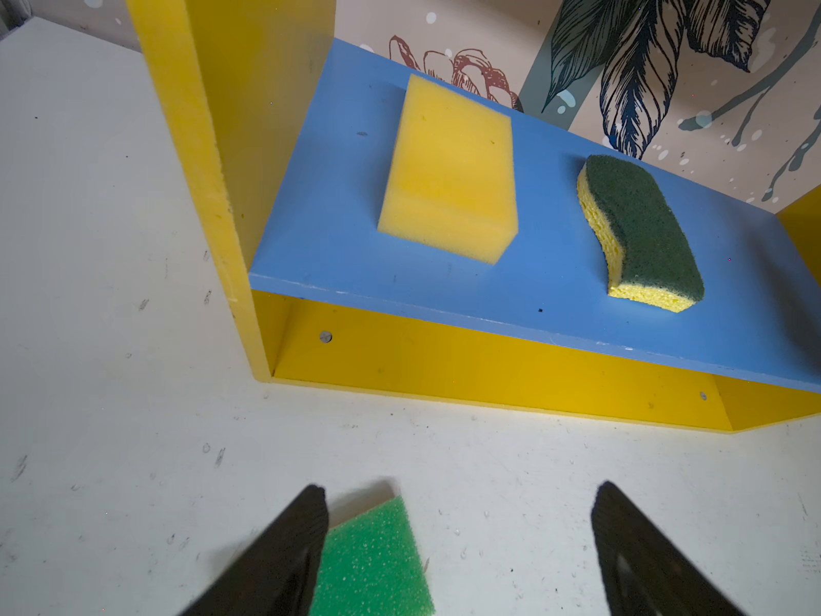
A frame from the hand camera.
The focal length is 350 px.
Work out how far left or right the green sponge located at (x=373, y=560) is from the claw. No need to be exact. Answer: left: 2 inches
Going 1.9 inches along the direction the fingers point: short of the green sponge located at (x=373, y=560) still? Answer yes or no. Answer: yes
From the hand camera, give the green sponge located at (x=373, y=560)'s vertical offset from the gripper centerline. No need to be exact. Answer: down: 6 inches
